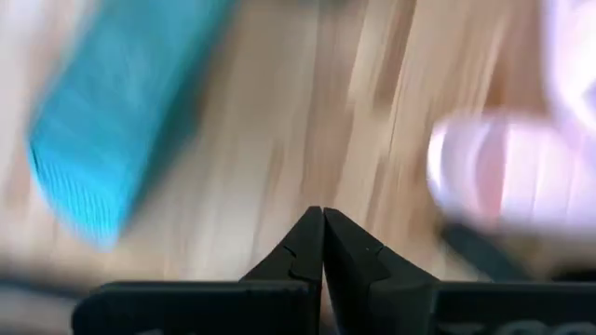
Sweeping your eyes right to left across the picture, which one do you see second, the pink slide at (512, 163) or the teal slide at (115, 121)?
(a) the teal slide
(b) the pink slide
a
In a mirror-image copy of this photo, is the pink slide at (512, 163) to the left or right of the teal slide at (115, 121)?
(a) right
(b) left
b
